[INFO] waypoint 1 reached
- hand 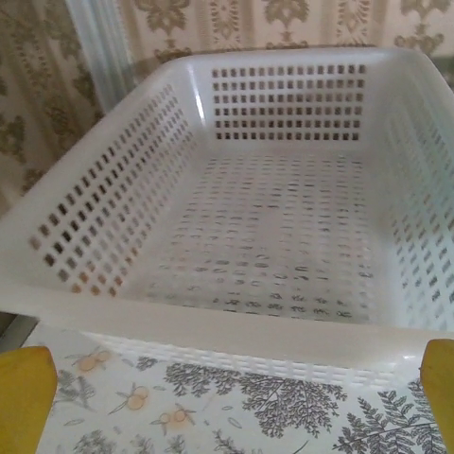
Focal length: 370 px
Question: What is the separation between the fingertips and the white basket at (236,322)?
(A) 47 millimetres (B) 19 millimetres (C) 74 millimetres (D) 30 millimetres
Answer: A

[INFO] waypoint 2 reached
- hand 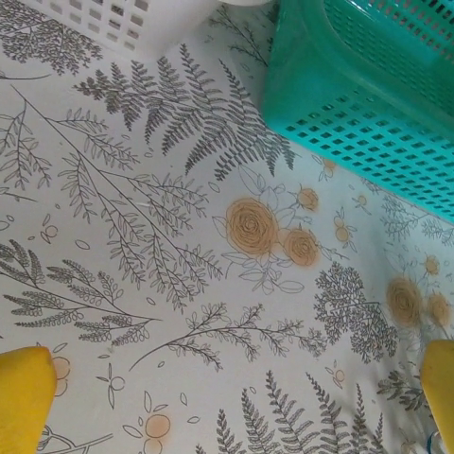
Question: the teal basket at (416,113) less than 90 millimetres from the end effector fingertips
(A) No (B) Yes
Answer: A

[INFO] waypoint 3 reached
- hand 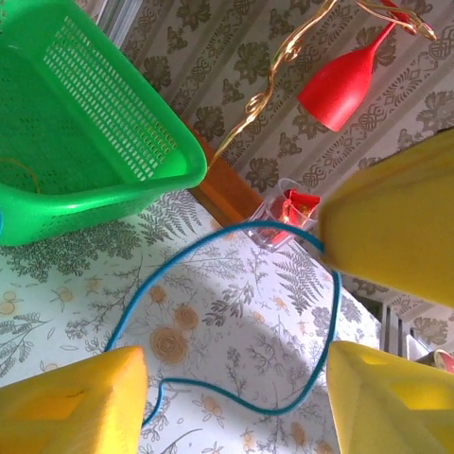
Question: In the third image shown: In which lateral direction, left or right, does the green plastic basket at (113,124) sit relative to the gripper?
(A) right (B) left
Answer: B

